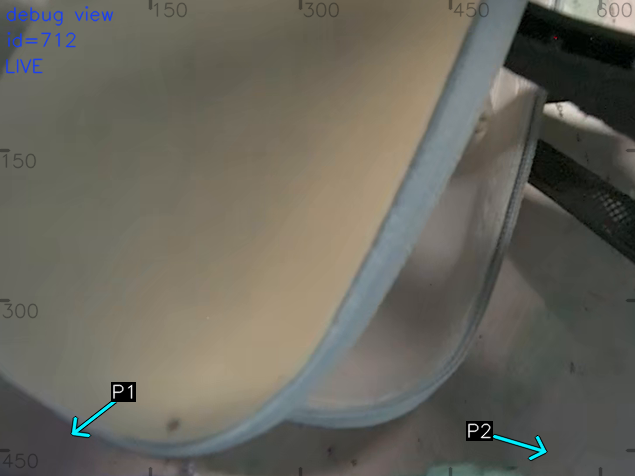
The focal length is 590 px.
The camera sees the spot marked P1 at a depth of 0.132 m.
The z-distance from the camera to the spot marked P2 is 0.151 m.
